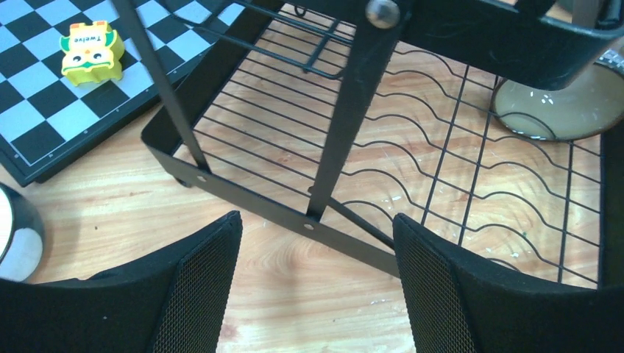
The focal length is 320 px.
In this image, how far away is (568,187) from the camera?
33.9 cm

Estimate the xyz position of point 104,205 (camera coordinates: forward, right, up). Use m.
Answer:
(0.297, -0.202, -0.024)

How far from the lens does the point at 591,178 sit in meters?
0.349

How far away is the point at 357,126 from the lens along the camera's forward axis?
123 millimetres

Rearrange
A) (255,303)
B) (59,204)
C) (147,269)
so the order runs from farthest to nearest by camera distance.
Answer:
(59,204) → (255,303) → (147,269)

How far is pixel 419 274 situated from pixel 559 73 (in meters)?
0.072

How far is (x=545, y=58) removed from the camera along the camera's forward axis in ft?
0.225

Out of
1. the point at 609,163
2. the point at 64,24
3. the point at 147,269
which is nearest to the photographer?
the point at 147,269

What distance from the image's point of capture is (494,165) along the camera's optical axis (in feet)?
1.131

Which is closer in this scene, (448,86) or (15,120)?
(15,120)

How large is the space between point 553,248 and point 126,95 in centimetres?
46.0

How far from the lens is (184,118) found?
0.628 feet

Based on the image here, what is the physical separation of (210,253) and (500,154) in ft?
1.146

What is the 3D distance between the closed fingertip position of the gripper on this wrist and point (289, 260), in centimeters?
15.2

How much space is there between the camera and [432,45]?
80 millimetres

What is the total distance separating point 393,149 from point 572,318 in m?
0.306

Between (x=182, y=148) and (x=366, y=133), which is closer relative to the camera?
(x=182, y=148)

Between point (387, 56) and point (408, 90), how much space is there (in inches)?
12.38

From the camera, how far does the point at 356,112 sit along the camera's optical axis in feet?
0.381

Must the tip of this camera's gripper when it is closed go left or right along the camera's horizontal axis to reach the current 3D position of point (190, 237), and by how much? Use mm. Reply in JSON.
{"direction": "left", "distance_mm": 43}

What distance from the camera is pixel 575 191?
1.116 ft

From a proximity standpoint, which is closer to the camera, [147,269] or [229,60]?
[147,269]

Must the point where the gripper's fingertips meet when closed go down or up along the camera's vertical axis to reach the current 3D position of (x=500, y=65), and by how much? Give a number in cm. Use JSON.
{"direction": "up", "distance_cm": 4.6}

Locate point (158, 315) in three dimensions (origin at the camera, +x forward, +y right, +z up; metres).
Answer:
(0.073, -0.037, -0.032)

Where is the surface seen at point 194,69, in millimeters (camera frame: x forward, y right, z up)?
(303, -118, 106)

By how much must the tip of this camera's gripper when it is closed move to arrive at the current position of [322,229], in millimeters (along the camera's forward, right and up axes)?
(97, 5, -20)

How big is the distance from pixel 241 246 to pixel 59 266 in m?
0.156
